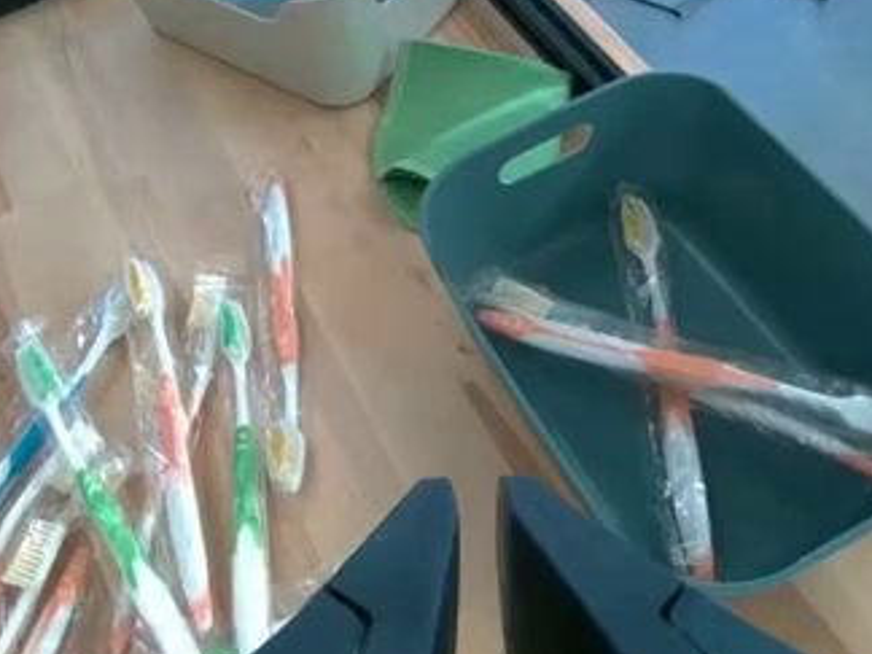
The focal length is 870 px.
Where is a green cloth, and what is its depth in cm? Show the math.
Location: (469, 92)
Edges: (372, 166), (507, 56)
Span in pixels = sqrt((507 - 372)^2 + (166 - 56)^2) = 174 px
Physical span ≈ 9.6 cm
Distance from the camera = focal length * physical span / span in pixels = 870 * 9.6 / 174 = 48.0 cm
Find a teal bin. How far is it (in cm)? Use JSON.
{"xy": [792, 286], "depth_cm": 36.6}
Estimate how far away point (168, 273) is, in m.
0.453
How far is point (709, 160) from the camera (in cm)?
38.2
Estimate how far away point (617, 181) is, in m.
0.405
